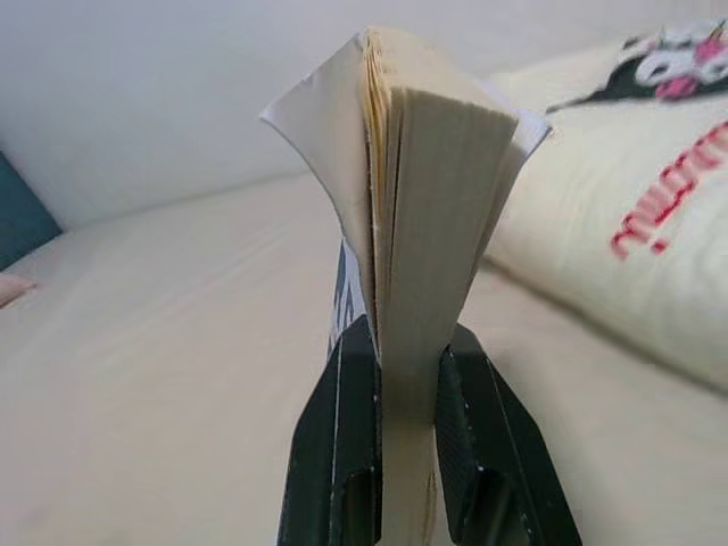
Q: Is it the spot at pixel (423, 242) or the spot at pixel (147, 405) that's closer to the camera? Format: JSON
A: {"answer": "spot at pixel (423, 242)"}
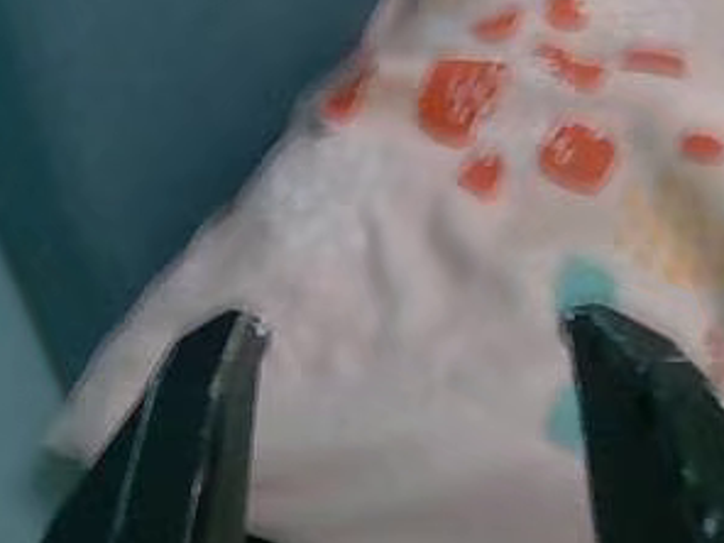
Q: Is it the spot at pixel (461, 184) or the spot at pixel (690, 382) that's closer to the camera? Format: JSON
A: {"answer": "spot at pixel (690, 382)"}
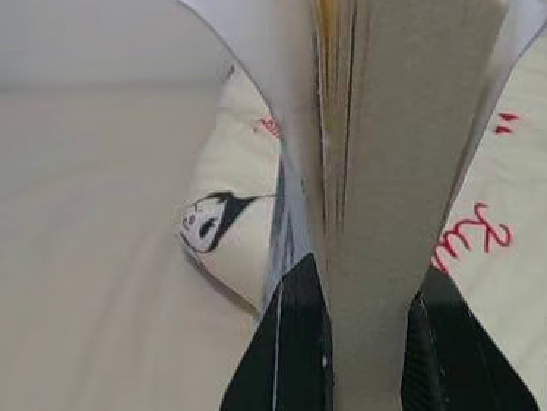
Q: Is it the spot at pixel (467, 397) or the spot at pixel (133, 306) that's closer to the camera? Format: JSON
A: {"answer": "spot at pixel (467, 397)"}
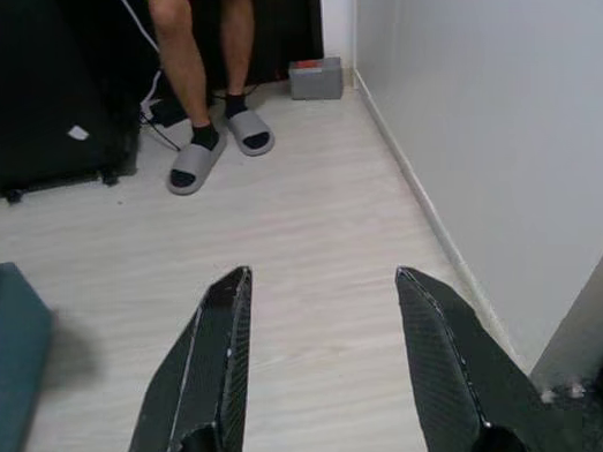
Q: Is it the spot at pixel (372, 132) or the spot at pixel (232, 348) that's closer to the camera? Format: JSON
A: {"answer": "spot at pixel (232, 348)"}
